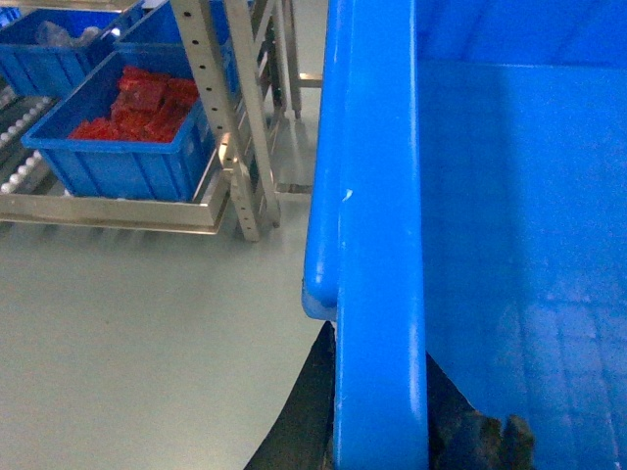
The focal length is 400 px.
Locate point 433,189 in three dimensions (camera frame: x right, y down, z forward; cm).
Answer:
(7.3, -3.5, 25.6)

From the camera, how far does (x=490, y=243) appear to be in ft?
0.777

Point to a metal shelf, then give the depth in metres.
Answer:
(230, 128), 0.916 metres

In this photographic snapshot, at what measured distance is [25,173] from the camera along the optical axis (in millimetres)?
1071

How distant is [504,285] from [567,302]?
0.038 metres

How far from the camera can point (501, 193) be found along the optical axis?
24.7cm

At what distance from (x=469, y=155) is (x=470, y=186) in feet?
0.074

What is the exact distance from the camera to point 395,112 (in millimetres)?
77

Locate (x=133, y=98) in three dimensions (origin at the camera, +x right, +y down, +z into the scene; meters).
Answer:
(-0.525, -0.407, 1.102)

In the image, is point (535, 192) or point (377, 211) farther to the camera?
point (535, 192)

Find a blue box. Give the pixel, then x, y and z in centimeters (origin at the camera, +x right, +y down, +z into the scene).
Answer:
(128, 162), at (-44.0, -18.6, 90.1)

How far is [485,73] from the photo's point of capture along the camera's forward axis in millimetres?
274

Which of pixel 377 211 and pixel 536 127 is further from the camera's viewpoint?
pixel 536 127

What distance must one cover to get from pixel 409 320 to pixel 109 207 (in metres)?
1.062

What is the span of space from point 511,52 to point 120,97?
112.7cm

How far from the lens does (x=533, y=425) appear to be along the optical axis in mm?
210

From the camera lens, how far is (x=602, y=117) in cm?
26.7

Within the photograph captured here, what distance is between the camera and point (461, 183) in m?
0.252

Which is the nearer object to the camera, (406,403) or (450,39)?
(406,403)
